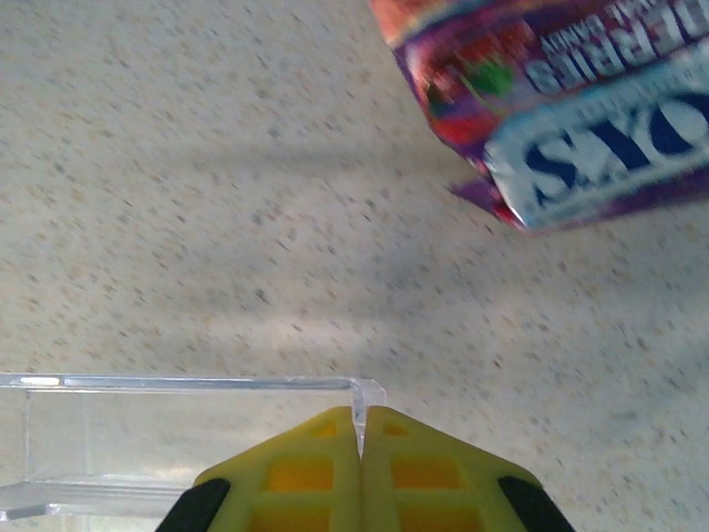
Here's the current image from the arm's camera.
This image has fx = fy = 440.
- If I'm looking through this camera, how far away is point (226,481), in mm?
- about 62 mm
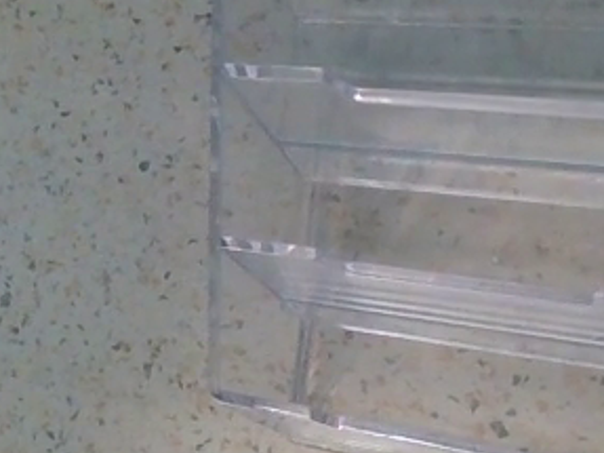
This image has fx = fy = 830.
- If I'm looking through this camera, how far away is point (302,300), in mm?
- about 209 mm
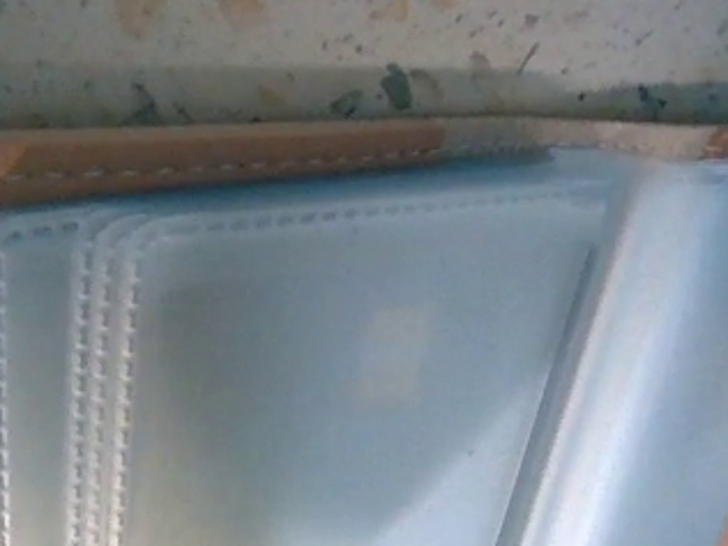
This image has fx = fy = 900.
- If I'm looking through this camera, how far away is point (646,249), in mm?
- about 110 mm
